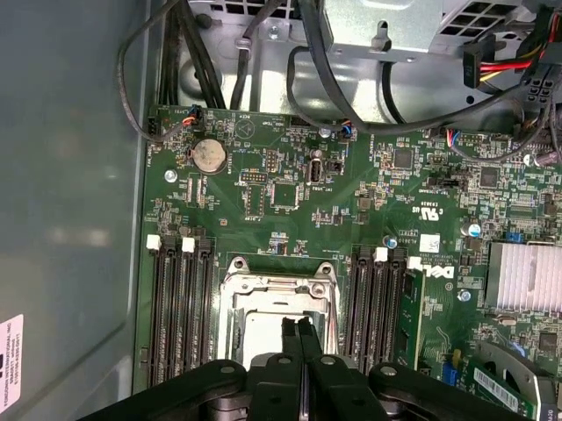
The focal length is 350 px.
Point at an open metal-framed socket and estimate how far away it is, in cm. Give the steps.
Location: (276, 285)
Edge pixels: (219, 311), (338, 317)
Size in pixels = sqrt((338 - 219)**2 + (317 - 311)**2) = 119 px
True size ~ 7.6 cm
Distance = focal length * true size / size in pixels = 350 * 7.6 / 119 = 22.4 cm
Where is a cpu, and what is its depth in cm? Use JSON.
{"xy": [263, 338], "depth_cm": 21.9}
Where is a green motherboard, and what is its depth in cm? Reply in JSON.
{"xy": [291, 219], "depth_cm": 22.4}
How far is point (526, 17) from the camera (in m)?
0.200
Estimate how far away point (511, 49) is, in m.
0.236
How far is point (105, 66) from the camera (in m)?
0.165
